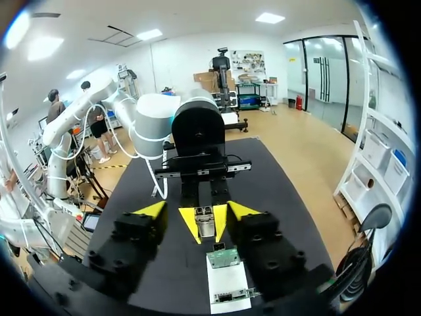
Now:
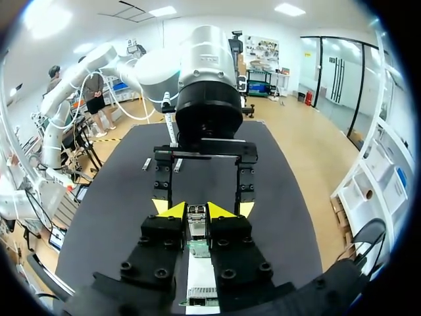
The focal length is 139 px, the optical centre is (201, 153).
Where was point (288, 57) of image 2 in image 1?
[274, 66]
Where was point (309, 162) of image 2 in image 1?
[307, 166]
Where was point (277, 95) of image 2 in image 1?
[268, 105]
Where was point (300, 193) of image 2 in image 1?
[299, 198]
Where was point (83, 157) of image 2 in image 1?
[85, 185]
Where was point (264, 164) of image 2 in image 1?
[263, 178]
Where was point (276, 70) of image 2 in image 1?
[264, 81]
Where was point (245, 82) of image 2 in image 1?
[235, 97]
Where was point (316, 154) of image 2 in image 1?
[313, 157]
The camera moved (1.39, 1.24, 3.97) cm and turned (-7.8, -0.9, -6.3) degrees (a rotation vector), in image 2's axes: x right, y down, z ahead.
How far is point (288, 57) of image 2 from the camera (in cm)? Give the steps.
Match in image 1: (274, 66)
Lens distortion: too large to triangulate
Depth by eye ≈ 281.7 cm
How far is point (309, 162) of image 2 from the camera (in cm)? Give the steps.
Match in image 1: (307, 166)
Lens distortion: too large to triangulate
Depth by eye ≈ 135.2 cm
